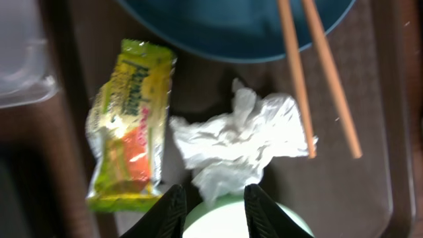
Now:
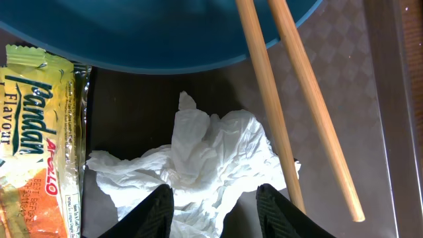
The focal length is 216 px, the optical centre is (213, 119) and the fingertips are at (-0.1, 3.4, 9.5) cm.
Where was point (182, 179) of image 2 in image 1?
[238, 136]
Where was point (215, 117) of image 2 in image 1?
[259, 97]
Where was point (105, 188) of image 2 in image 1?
[179, 143]
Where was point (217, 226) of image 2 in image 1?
[259, 173]
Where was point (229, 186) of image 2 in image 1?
[267, 147]
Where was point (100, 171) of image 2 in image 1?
[177, 131]
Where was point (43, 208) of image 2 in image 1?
[135, 154]
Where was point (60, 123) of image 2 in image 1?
[155, 94]
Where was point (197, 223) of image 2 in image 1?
[245, 170]
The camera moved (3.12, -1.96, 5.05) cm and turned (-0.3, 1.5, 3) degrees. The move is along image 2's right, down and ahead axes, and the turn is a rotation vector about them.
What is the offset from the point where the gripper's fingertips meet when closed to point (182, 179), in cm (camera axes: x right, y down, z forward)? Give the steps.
Same point in image 1: (238, 136)
Lens distortion: small
Corrected for the turn = (238, 136) rotated by (0.3, -1.5, -3) degrees = (233, 134)
Parallax in x = 233 - 182 = 51 px
Pixels from centre = 233 - 213 = 20 px
Depth = (focal length × move right - pixels from centre × move ahead) / parallax = (216 × 3.12 - 20 × 5.05) / 51 = (673.92 - 101) / 51 = 572.92 / 51 = 11.2 cm
Right of the camera = (x - centre x) × depth / focal length = (182 - 213) × 11.2 / 216 = -1.6 cm
Down from the camera = (y - centre y) × depth / focal length = (179 - 119) × 11.2 / 216 = 3.1 cm
From the fingertips = (right, down, depth) - fingertips = (-1.6, 3.1, 11.2) - (-0.1, 3.4, 9.5) = (-1.5, -0.3, 1.7) cm
Would closing now pinch that exact spot? no
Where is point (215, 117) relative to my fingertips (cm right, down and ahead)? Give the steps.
Same point in image 1: (259, 97)
Lens distortion: small
Corrected for the turn = (259, 97) rotated by (0.3, -1.5, -3) degrees = (252, 94)
Parallax in x = 252 - 215 = 37 px
Pixels from centre = 252 - 213 = 39 px
Depth = (focal length × move right - pixels from centre × move ahead) / parallax = (216 × 3.12 - 39 × 5.05) / 37 = (673.92 - 196.95) / 37 = 476.97 / 37 = 12.9 cm
Right of the camera = (x - centre x) × depth / focal length = (215 - 213) × 12.9 / 216 = 0.1 cm
Down from the camera = (y - centre y) × depth / focal length = (117 - 119) × 12.9 / 216 = -0.1 cm
From the fingertips = (right, down, depth) - fingertips = (0.1, -0.1, 12.9) - (-0.1, 3.4, 9.5) = (0.2, -3.5, 3.4) cm
Would closing now pinch that exact spot? no
